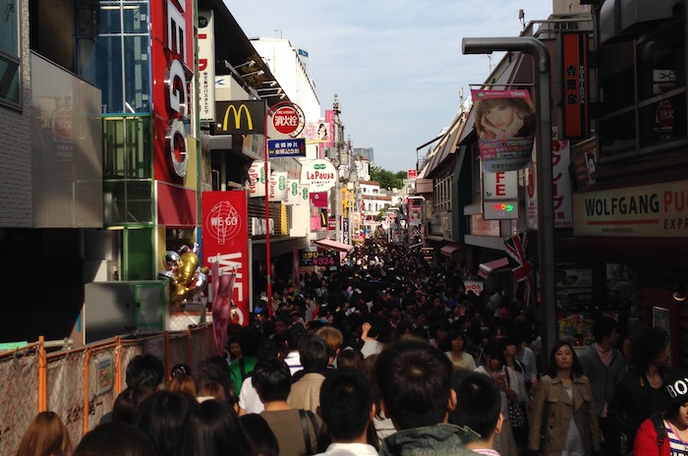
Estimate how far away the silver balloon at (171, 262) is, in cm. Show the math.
Endpoints: (171, 250), (171, 270)
Physical span ≈ 35.4 cm
Span in pixels = 270 - 250 = 20 px
Focal length ≈ 810 px
Distance = focal length · physical span / span in pixels = 810 · 35.4 / 20 = 1433.7 cm
